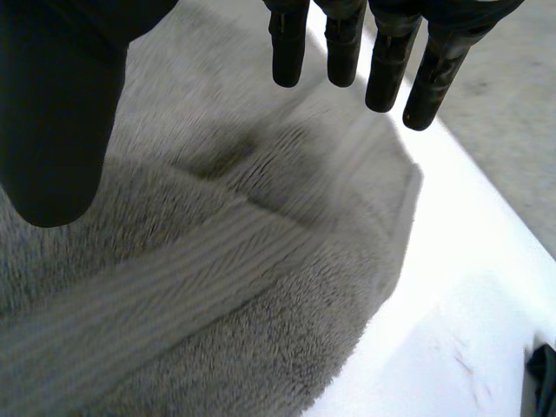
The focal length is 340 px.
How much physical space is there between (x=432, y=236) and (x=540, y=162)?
0.31 m

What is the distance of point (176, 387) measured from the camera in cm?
13.3

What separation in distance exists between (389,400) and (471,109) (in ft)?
1.63

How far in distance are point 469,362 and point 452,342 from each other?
0.75 inches

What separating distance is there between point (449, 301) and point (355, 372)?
13.2 centimetres

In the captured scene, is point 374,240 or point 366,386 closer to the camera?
point 366,386

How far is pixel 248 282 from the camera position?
0.17m

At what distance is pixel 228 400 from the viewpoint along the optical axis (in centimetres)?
14.1

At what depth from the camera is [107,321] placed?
0.13 m

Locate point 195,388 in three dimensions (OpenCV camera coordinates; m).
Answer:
(-0.032, 0.073, 0.136)

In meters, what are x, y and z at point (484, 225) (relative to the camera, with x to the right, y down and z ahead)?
(0.253, 0.024, 0.411)

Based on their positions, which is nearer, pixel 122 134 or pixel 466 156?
pixel 122 134

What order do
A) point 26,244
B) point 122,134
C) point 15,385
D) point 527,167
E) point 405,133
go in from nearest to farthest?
point 15,385, point 26,244, point 122,134, point 405,133, point 527,167

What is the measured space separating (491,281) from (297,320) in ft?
0.84

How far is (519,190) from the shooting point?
0.52 m

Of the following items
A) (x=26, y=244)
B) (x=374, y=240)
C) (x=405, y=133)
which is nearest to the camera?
(x=26, y=244)

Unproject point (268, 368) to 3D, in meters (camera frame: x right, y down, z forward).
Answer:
(-0.003, 0.075, 0.157)

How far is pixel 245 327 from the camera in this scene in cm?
16.1

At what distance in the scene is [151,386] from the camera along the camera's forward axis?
12.9cm

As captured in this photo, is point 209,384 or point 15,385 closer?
point 15,385

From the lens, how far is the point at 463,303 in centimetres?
28.3

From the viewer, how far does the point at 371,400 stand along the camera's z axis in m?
0.18

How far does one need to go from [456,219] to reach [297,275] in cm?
25.6
